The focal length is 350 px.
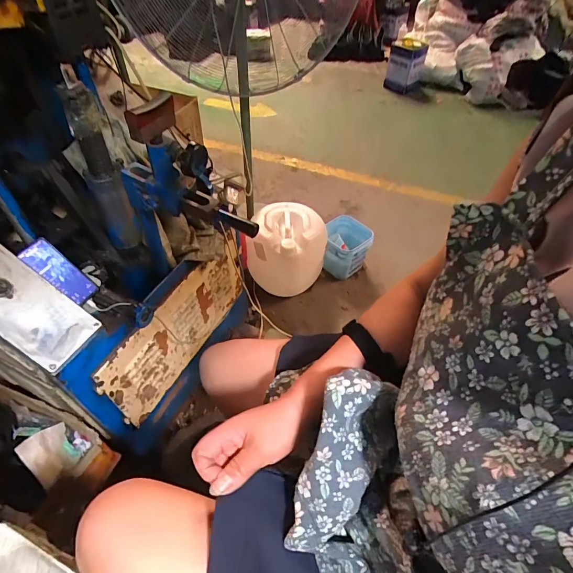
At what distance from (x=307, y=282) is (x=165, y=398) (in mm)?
808

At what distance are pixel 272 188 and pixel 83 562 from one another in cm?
219.4

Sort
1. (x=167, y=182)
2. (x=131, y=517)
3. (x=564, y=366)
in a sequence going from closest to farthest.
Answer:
(x=564, y=366), (x=131, y=517), (x=167, y=182)

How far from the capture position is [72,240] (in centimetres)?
107.5

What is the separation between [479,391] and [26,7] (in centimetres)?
81.0

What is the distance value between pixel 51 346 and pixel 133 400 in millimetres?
296

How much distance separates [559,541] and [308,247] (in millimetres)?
1334

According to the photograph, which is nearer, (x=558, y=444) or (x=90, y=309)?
(x=558, y=444)

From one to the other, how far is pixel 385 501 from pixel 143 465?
99.8 cm

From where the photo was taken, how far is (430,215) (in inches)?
84.16

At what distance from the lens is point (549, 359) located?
181mm

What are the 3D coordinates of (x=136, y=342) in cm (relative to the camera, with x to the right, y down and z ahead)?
(-35.5, 13.4, 84.2)

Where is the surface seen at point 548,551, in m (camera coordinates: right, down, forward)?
(0.116, 0.118, 0.158)

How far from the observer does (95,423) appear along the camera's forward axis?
871mm

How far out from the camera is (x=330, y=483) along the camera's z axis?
0.972ft

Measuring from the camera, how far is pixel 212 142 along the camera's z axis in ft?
8.900

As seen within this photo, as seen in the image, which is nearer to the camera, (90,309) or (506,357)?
(506,357)

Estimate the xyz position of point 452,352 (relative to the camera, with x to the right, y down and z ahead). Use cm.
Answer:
(11.8, 4.7, 25.3)

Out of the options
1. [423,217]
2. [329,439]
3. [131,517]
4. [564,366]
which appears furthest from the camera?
[423,217]

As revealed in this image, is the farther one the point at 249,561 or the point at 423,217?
the point at 423,217

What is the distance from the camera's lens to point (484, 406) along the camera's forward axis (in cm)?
22.5

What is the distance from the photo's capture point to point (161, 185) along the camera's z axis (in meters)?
0.621

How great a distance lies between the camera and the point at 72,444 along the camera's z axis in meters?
0.898
